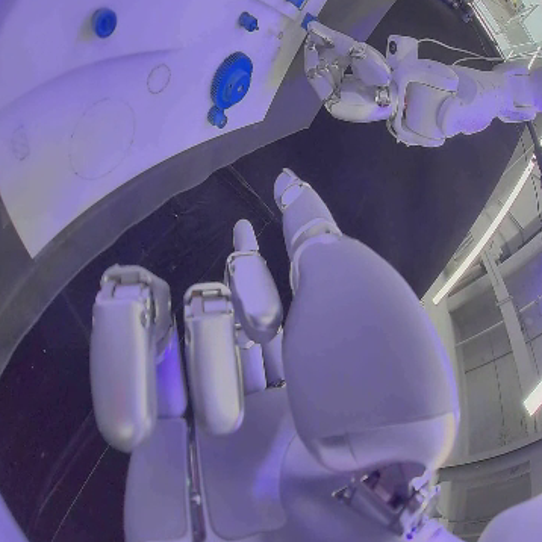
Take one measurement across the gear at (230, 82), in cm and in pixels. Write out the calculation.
True size ≈ 5.8 cm
Edge pixels: (219, 106), (245, 54)
Apparent size = sqrt((245 - 219)^2 + (106 - 54)^2) = 58 px
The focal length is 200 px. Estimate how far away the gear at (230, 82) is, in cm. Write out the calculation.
Distance = focal length * true size / apparent size = 200 * 5.8 / 58 = 20.0 cm
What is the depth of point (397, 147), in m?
0.886
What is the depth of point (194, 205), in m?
0.707
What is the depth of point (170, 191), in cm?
26.0
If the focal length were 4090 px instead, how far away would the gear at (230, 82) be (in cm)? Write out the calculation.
Distance = focal length * true size / apparent size = 4090 * 5.8 / 58 = 409.0 cm
